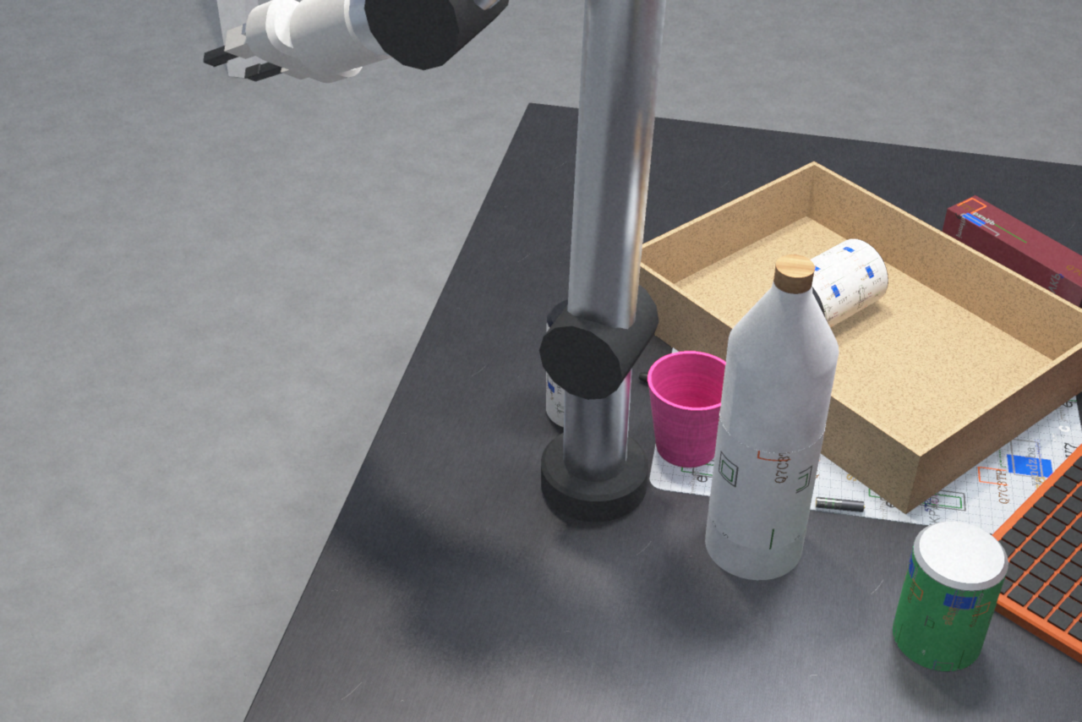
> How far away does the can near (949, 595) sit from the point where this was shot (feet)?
3.6 feet
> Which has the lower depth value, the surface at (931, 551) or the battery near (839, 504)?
the surface at (931, 551)
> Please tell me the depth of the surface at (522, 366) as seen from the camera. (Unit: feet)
4.7 feet
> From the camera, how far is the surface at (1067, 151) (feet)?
11.0 feet
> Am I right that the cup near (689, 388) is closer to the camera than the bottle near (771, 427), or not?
no
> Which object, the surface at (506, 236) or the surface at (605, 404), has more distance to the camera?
the surface at (506, 236)
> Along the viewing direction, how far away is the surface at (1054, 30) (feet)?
12.6 feet
